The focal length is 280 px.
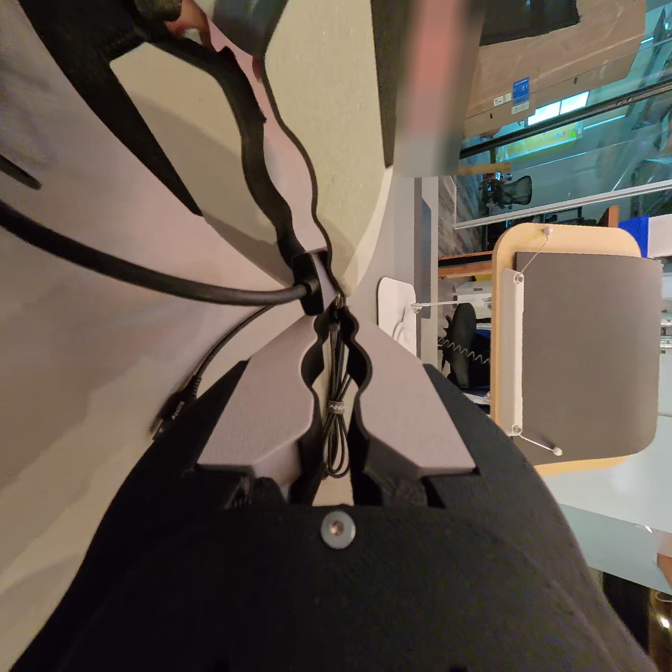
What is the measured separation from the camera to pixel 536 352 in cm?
36.9

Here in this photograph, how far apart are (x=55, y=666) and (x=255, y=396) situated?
5.3 centimetres

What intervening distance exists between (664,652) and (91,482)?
27.700 ft

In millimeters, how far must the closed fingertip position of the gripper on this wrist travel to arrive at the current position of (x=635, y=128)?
6244

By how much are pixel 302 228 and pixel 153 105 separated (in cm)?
21.3

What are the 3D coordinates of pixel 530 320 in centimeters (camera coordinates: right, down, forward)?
(25.1, -2.0, 36.5)

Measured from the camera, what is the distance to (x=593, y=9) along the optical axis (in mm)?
2476

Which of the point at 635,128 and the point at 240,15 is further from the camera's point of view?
the point at 635,128

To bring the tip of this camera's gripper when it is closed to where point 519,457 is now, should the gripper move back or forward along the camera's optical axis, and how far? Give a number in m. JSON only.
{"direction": "back", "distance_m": 0.086}

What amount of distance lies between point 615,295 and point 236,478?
21.47 inches

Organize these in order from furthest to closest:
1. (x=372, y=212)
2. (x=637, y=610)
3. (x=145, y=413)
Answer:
(x=637, y=610), (x=145, y=413), (x=372, y=212)

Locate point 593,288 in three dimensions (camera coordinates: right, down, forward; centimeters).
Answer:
(35.4, -6.6, 38.8)

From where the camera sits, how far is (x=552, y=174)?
4.487m

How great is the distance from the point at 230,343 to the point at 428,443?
0.180 metres

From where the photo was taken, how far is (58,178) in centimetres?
13.5

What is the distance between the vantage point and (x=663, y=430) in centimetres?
330.2

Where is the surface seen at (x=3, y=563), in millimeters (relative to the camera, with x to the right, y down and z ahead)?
(-143, 98, 121)

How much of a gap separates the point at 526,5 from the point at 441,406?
1353 mm

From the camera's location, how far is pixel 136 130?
3.16 inches

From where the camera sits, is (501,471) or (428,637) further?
(501,471)

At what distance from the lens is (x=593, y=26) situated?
97.38 inches

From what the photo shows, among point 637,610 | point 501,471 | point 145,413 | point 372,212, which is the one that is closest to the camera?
point 501,471

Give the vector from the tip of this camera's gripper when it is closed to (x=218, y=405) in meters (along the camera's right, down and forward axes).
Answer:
(-0.033, 0.034, -0.074)

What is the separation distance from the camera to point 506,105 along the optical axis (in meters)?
2.970

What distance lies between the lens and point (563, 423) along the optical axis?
38.7cm

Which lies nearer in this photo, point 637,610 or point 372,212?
point 372,212

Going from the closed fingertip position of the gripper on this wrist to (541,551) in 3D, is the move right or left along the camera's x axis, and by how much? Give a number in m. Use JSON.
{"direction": "right", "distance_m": 0.037}
